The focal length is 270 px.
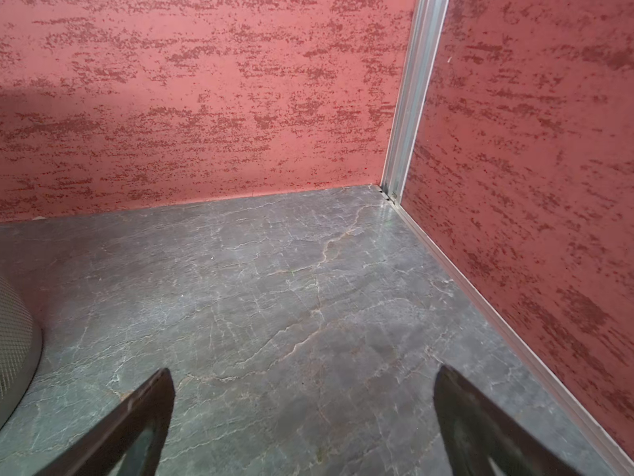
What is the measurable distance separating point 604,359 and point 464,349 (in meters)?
0.120

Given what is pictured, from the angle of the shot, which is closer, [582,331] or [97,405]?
[97,405]

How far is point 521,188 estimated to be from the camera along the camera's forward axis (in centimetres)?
31.5

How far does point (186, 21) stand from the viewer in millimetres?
328

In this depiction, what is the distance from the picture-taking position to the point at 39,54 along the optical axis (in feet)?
1.000

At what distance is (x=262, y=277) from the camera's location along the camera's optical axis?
32.5 centimetres

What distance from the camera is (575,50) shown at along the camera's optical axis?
0.824 feet

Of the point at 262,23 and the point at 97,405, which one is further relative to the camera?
the point at 262,23

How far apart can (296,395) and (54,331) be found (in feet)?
0.830

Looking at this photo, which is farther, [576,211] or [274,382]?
[576,211]

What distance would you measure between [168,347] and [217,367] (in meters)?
0.055

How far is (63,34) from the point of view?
30.2cm

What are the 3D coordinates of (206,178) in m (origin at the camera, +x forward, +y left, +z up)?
(0.454, 0.195, 0.098)

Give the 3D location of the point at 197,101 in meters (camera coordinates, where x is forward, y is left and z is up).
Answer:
(0.383, 0.179, 0.191)

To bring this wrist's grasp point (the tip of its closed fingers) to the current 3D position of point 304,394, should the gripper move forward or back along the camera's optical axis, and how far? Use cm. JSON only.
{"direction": "forward", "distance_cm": 13.4}

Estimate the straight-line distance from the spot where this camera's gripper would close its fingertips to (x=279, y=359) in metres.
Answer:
0.169

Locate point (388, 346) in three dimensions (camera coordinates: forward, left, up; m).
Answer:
(0.268, -0.068, -0.098)

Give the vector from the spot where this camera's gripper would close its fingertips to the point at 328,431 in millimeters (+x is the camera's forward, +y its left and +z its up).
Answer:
(116, -16, -92)

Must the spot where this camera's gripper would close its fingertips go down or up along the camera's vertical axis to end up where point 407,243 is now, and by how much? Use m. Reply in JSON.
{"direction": "up", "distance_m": 0.041}

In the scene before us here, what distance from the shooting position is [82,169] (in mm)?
393

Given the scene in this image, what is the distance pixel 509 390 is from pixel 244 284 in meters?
0.271

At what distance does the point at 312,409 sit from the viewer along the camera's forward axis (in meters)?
0.222

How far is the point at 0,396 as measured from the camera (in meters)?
0.193

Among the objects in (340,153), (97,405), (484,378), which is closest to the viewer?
(97,405)

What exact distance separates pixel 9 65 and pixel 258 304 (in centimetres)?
41.8

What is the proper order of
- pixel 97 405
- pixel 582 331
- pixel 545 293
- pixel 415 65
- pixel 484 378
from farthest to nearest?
pixel 415 65, pixel 545 293, pixel 582 331, pixel 484 378, pixel 97 405

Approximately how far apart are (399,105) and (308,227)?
0.258m
